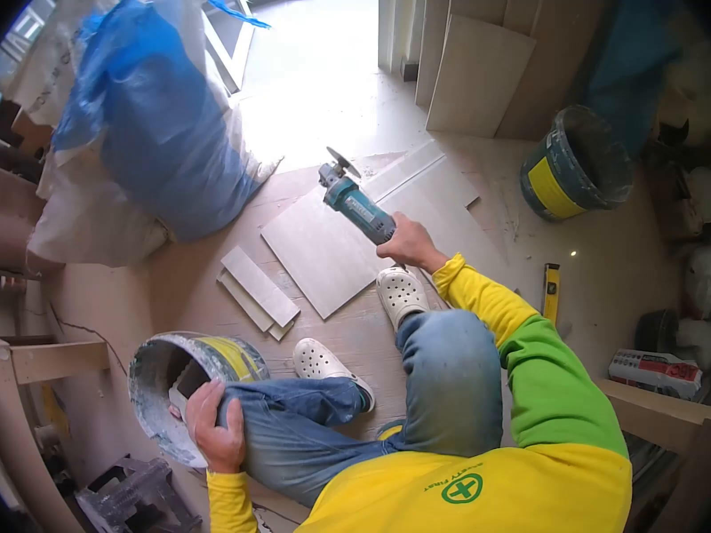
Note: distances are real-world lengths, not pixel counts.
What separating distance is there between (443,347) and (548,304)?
0.69 meters

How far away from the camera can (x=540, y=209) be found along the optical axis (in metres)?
0.75

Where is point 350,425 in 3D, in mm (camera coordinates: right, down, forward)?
(-15, 471, 718)

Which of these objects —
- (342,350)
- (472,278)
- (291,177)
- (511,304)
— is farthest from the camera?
(291,177)

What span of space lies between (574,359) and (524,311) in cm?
11.4

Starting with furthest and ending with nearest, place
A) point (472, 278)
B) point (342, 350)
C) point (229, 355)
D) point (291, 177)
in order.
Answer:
point (291, 177) > point (342, 350) > point (229, 355) > point (472, 278)

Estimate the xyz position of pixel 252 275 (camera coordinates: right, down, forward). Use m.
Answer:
(-0.306, 0.025, 0.777)

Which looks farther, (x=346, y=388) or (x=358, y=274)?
(x=358, y=274)

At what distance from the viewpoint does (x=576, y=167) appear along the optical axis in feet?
1.60

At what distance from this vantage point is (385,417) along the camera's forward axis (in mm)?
735

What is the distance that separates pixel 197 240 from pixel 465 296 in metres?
0.83

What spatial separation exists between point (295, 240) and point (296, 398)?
0.47m

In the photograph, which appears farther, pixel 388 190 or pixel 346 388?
pixel 388 190

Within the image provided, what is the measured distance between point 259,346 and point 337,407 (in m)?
0.33

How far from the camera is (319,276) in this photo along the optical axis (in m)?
0.78

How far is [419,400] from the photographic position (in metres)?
0.31

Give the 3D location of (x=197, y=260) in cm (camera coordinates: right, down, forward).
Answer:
(-52.3, -2.2, 80.7)

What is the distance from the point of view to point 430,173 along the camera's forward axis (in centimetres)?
79.6

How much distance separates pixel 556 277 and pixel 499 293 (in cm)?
55.0

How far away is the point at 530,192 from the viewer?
0.74 metres

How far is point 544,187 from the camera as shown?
0.65m

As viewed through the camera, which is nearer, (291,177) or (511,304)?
(511,304)

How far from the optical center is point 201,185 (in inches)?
23.64
